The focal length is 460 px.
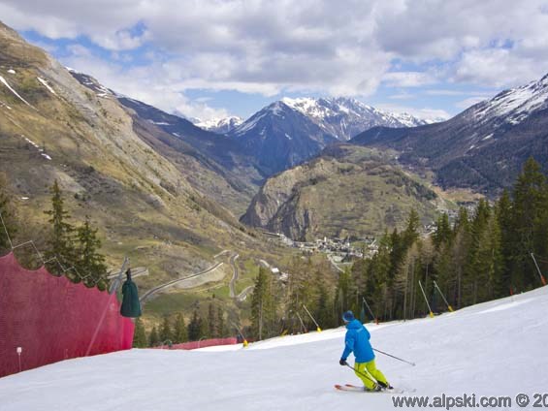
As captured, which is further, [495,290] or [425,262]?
[425,262]

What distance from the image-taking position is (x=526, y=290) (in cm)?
4545

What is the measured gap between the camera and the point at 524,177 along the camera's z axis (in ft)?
150

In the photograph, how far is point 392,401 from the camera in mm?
9914

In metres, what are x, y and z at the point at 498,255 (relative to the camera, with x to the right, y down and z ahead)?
(22.10, 4.93, 46.10)

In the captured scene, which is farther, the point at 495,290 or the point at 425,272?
the point at 425,272

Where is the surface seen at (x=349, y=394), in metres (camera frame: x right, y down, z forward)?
(1.79, 4.48, 11.00)

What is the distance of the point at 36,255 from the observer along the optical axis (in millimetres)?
33515

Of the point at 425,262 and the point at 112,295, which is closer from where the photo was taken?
the point at 112,295

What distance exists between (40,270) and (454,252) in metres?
47.0

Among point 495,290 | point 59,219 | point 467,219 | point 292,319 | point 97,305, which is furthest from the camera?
point 292,319

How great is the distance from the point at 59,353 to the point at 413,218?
56047mm

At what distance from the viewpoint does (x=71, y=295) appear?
56.0 ft

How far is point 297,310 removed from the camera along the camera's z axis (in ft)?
218

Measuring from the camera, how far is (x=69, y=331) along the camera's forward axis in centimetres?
1711

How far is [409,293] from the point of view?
198 feet

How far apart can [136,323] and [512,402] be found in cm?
7025

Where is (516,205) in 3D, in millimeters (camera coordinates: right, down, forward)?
(24198, 50, 46691)

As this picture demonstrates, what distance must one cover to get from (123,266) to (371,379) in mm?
11335

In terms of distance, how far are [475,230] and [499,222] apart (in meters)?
2.88

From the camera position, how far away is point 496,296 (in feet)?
160

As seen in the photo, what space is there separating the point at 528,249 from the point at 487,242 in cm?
361

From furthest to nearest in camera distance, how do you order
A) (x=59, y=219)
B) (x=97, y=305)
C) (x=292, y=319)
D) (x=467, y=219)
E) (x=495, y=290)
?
1. (x=292, y=319)
2. (x=467, y=219)
3. (x=495, y=290)
4. (x=59, y=219)
5. (x=97, y=305)
